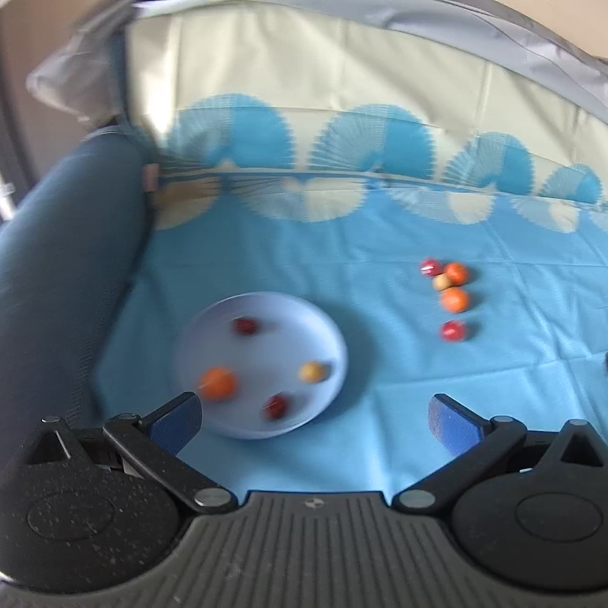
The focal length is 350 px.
the plate_width: 8.0 inches
3D dist the plate at (297, 332) to the red fruit at (276, 408): 4.5 inches
shallower of the small orange fruit at (219, 383) and the plate: the small orange fruit
